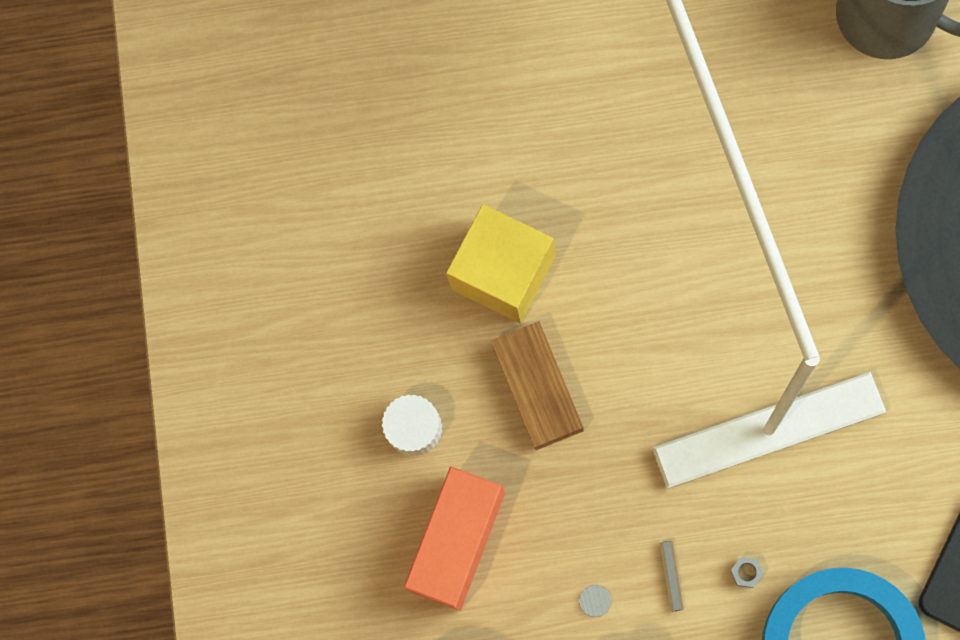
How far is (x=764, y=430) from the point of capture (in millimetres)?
1293

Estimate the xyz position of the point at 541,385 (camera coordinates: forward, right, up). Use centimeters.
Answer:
(130.8, 4.3, -4.6)

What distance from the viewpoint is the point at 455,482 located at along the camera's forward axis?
1.27 m

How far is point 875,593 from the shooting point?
4.133 feet

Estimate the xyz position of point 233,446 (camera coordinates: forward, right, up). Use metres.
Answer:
(1.333, -0.175, -0.090)

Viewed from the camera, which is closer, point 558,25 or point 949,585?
point 949,585

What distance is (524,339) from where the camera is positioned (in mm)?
1315

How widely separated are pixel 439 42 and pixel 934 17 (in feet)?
1.16

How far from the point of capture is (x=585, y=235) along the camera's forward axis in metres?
1.35

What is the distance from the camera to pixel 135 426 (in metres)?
2.15

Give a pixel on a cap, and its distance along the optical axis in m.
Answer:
(412,425), 1.300 m

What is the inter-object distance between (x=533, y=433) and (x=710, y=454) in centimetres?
12.3

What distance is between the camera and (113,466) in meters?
2.14

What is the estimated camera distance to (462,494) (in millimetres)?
1265

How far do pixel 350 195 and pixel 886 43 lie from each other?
396 millimetres

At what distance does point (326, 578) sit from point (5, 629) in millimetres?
920

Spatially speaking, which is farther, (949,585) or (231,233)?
(231,233)
